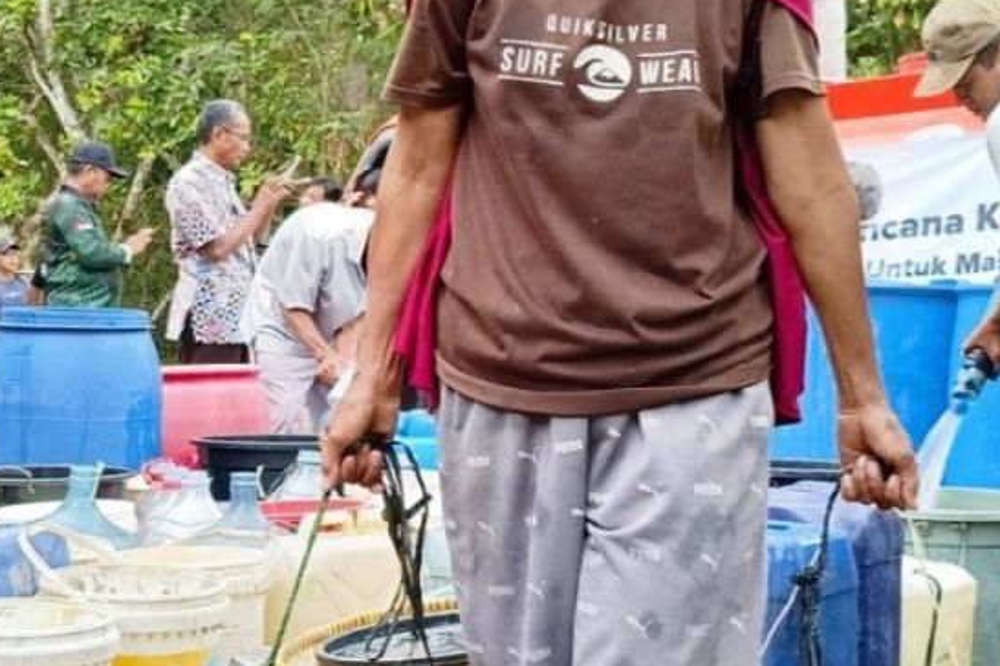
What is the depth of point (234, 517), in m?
4.234
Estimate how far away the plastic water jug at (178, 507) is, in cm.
437.1
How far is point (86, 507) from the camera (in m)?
4.180
